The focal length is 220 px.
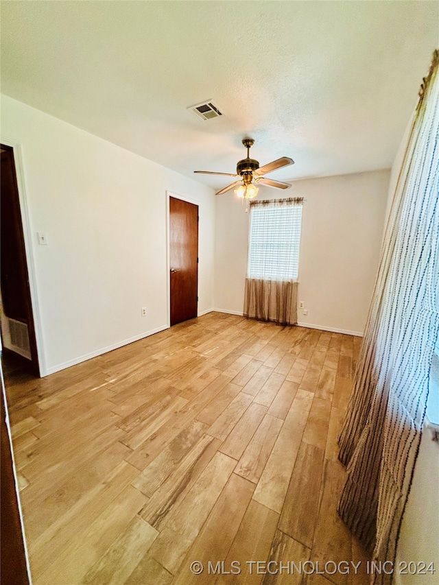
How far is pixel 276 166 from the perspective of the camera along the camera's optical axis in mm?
2113

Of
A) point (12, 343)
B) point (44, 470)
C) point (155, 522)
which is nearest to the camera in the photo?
point (155, 522)

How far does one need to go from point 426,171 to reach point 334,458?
5.43 ft

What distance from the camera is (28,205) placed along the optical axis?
2018 millimetres

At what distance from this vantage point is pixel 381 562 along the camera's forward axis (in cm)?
75

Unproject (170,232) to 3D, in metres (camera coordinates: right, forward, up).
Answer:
(-0.80, 3.58, 0.97)

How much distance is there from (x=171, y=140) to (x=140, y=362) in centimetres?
257

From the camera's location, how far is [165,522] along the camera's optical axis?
3.52ft

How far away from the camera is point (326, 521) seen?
3.59 ft

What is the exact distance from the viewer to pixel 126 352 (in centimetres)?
282

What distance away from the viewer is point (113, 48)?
4.47ft

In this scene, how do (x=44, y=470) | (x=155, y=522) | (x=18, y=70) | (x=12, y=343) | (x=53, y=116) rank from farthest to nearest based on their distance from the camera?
(x=12, y=343) → (x=53, y=116) → (x=18, y=70) → (x=44, y=470) → (x=155, y=522)

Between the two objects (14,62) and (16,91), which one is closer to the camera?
(14,62)

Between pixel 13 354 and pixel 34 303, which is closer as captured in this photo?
pixel 34 303

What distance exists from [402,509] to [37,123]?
3439 millimetres

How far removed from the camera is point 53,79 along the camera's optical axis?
5.32ft

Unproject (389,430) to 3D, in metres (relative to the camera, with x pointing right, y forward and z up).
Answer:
(0.65, 0.84, -0.53)

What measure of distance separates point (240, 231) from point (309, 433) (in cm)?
356

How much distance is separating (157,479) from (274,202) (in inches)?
158

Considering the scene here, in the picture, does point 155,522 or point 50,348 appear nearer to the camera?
point 155,522

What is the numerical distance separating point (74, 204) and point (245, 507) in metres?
2.92

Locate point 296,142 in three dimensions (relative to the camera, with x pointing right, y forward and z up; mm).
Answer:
(879, 2496, 1704)

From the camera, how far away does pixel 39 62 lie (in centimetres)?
148
